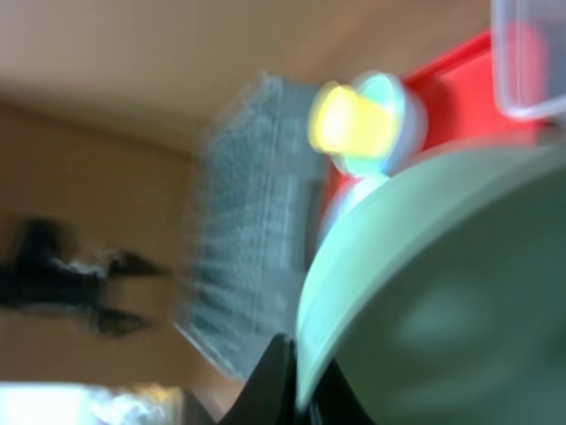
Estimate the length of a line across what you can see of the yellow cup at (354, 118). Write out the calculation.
Real size: about 6.1 cm
Opposite edges: (345, 154), (361, 96)
Size in the image = sqrt((361 - 345)^2 + (154 - 96)^2) = 60 px
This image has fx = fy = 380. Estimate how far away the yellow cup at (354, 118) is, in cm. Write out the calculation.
Depth = focal length * real size / size in the image = 380 * 6.1 / 60 = 38.6 cm
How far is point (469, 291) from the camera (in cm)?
13.0
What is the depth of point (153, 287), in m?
0.772
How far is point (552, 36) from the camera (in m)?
0.280
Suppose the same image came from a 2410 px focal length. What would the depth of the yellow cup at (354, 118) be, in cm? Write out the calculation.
Depth = focal length * real size / size in the image = 2410 * 6.1 / 60 = 245.0 cm
